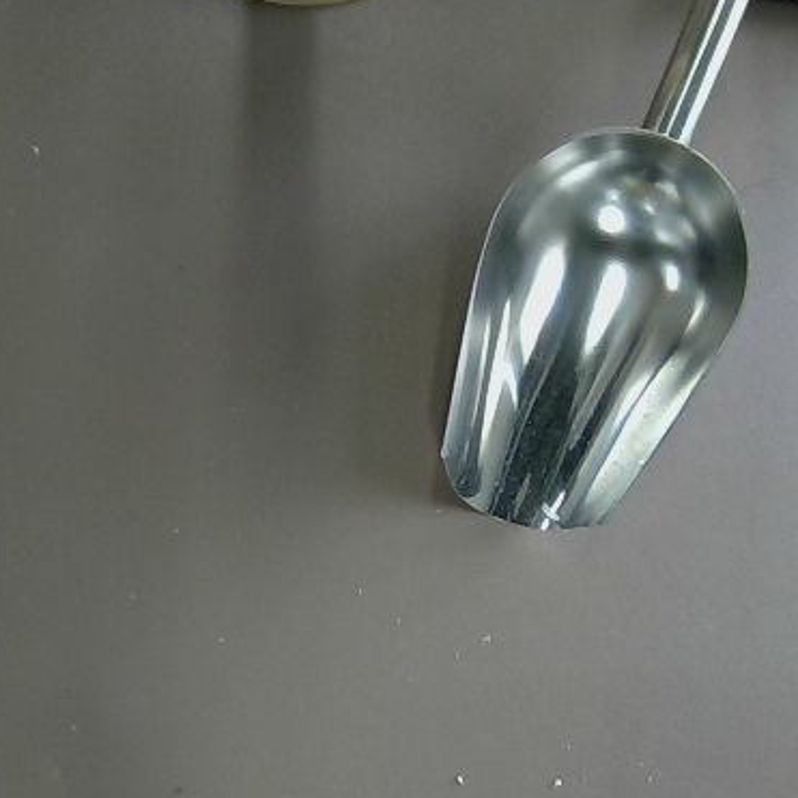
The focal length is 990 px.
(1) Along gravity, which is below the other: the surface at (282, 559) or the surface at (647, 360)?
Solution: The surface at (282, 559).
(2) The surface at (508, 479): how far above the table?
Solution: 1.7 centimetres.
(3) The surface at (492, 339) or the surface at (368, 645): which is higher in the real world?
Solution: The surface at (492, 339).
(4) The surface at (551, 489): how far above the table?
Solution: 1.9 centimetres.
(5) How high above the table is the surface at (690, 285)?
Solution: 3.2 centimetres.
